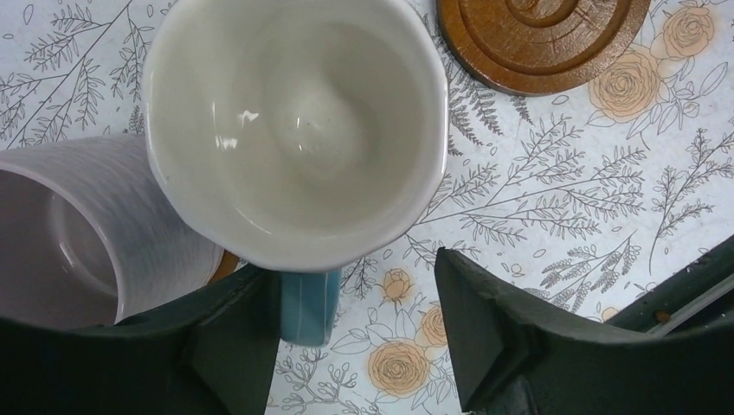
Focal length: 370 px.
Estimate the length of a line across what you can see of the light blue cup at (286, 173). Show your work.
Physical span ≈ 7.4 cm
Edges: (153, 173), (443, 173)
Span in pixels = 443 - 153 = 290 px
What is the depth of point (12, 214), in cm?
18.1
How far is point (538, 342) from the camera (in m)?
0.064
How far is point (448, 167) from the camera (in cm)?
21.7
